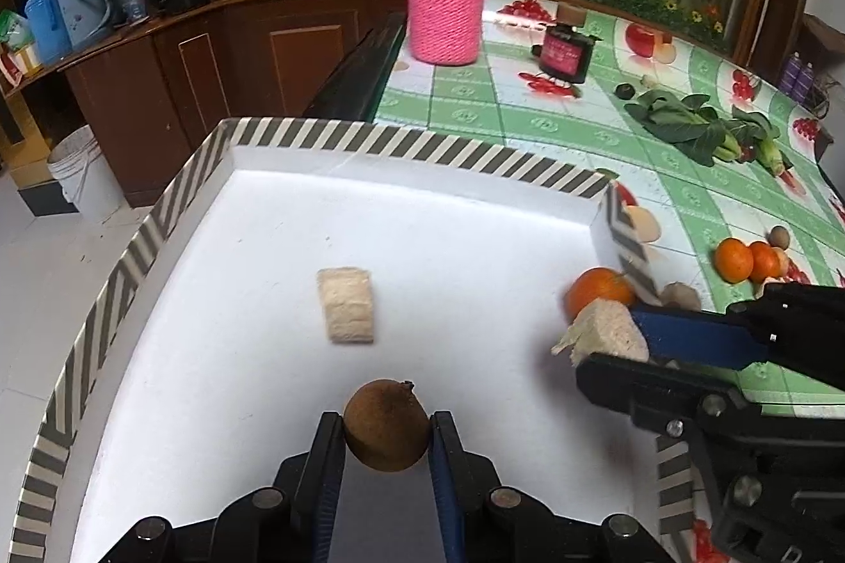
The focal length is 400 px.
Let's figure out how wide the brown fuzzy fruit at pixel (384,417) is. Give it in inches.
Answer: Approximately 1.0 inches
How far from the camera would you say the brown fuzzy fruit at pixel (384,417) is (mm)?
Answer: Approximately 107 millimeters
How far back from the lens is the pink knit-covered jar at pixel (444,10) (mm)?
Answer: Approximately 284 millimeters
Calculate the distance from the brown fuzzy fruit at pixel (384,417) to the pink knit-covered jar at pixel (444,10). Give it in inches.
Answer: Approximately 14.6 inches
